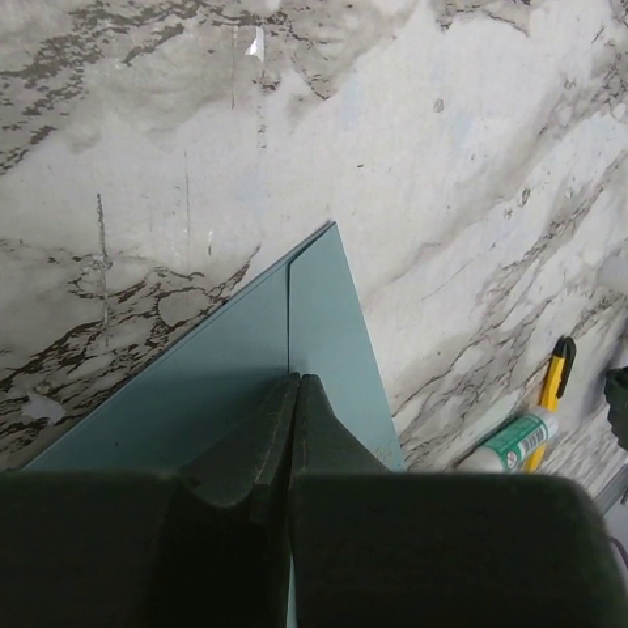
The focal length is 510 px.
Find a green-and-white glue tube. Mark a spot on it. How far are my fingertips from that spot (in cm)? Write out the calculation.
Where the fingertips would meet: pixel (297, 385), depth ≈ 14.9 cm
Green-and-white glue tube: pixel (504, 452), depth ≈ 26.9 cm
Forward = object depth - fingertip depth = 26.9 - 14.9 = 12.0 cm
Right of the fingertips ≈ 10.3 cm
Down from the fingertips ≈ 5.1 cm
Total distance = √(forward² + right² + down²) = √(12.0² + 10.3² + 5.1²) = 16.6 cm
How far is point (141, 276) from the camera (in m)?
0.108
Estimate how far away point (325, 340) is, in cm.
15.6
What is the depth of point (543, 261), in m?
0.244
